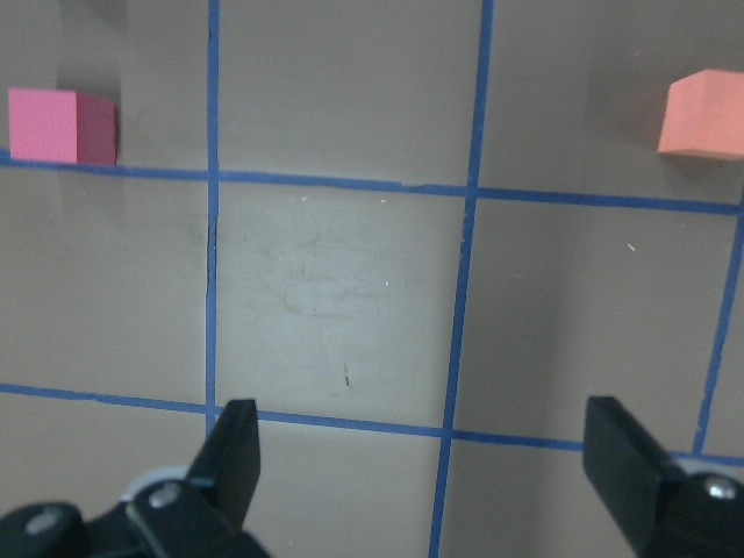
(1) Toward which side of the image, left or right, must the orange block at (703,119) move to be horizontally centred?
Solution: Left
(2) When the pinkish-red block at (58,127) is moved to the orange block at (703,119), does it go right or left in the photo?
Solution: Right
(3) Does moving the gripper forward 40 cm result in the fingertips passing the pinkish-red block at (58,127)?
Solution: Yes
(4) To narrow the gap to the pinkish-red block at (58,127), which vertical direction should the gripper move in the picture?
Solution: Up
